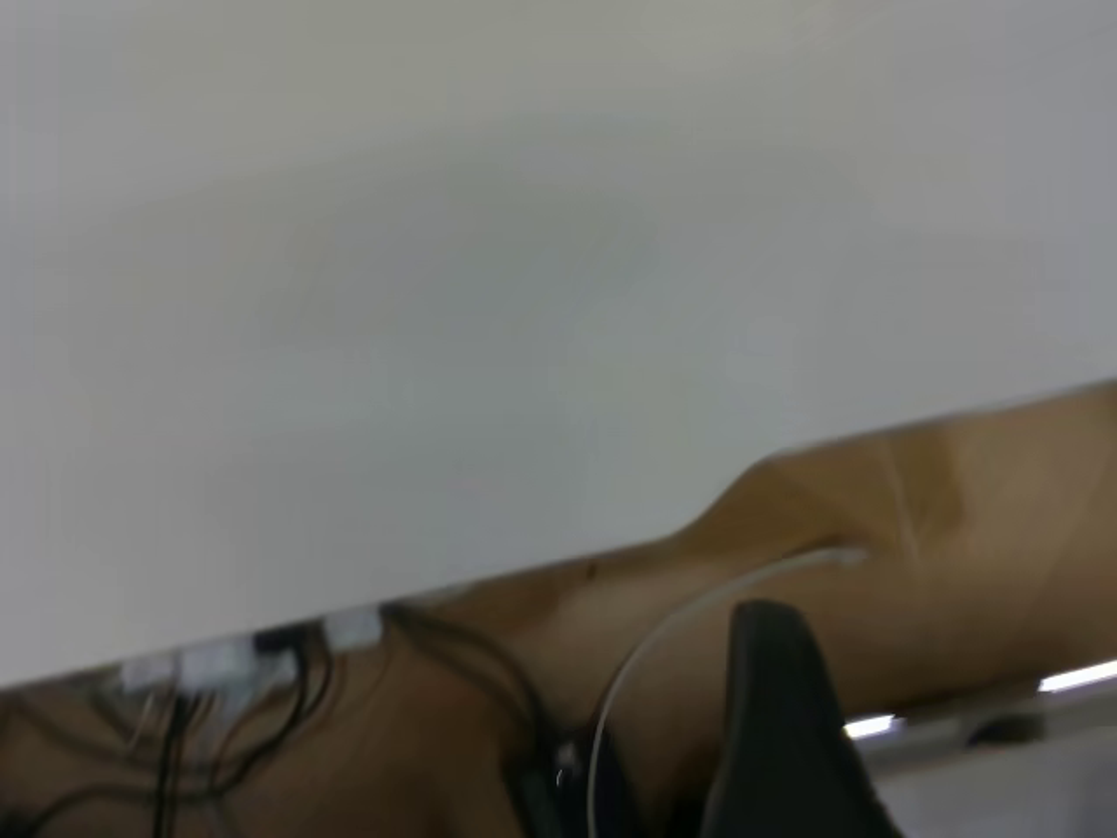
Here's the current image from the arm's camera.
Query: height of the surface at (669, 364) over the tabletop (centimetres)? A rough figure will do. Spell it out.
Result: Zero centimetres
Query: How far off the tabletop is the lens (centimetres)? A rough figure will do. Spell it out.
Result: Forty-five centimetres
